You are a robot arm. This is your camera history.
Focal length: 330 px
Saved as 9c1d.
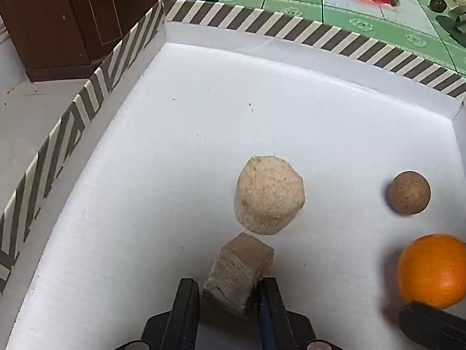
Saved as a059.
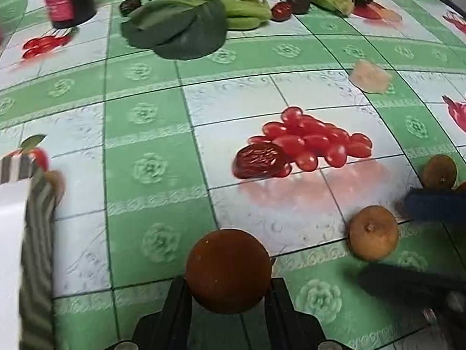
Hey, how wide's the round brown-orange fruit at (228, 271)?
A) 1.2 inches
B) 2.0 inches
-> A)
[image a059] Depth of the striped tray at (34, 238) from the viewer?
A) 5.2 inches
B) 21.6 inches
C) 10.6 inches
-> A)
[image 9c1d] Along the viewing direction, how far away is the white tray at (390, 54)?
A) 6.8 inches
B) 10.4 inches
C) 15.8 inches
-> A)
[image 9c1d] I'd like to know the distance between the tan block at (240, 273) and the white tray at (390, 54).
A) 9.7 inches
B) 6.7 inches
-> B)
